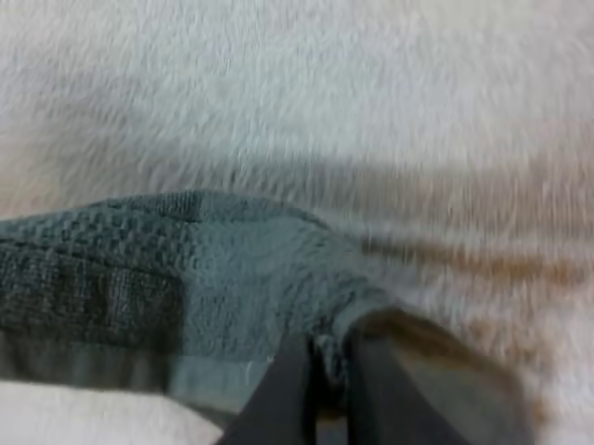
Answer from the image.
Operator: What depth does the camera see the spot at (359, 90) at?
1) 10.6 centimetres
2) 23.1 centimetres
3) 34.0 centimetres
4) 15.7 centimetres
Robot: 3)
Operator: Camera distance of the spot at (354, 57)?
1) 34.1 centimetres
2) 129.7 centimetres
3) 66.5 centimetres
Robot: 1)
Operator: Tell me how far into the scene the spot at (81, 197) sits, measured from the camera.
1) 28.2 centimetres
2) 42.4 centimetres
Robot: 2)
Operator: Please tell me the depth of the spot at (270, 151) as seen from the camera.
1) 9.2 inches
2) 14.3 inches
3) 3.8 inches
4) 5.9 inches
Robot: 2)
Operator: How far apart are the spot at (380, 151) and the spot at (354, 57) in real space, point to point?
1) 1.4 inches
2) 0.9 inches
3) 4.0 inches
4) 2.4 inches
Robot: 4)
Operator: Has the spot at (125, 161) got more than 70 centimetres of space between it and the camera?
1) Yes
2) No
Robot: 2)
